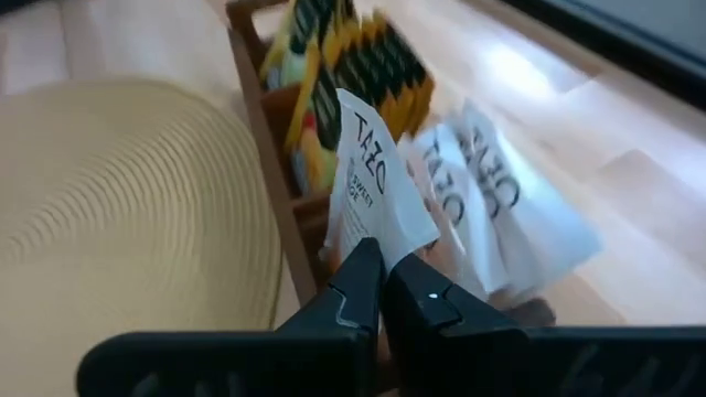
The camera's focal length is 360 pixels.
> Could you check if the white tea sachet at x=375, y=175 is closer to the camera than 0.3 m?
yes
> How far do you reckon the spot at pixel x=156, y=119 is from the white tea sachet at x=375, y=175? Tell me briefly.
~0.229 m
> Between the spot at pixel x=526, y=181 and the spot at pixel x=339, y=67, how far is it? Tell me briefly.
Estimated: 0.100 m.
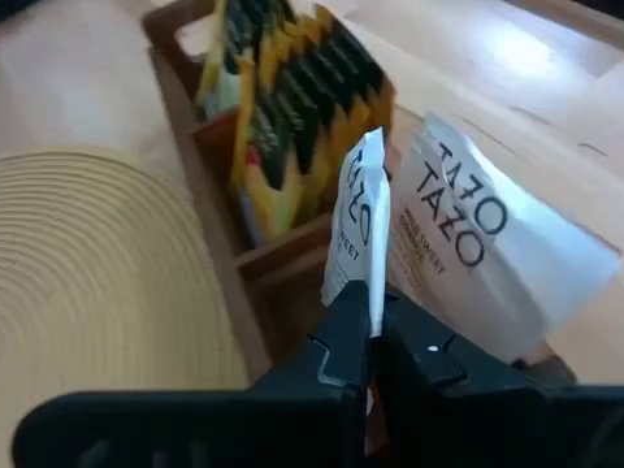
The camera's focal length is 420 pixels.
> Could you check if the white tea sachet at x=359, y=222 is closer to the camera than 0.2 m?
yes
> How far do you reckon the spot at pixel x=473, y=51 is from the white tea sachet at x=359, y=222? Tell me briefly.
~0.192 m
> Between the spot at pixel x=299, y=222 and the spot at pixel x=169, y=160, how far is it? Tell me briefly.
Estimated: 0.136 m.
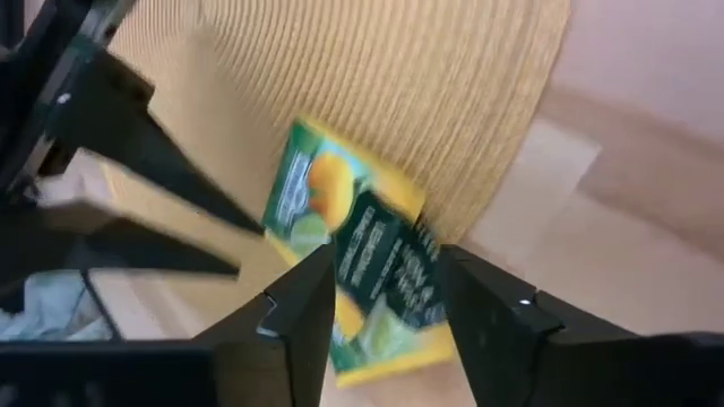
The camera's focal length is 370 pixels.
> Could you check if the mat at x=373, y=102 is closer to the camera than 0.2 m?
yes
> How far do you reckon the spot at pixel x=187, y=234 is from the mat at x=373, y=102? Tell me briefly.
~0.167 m
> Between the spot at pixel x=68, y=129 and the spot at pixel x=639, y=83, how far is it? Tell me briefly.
Estimated: 0.158 m.
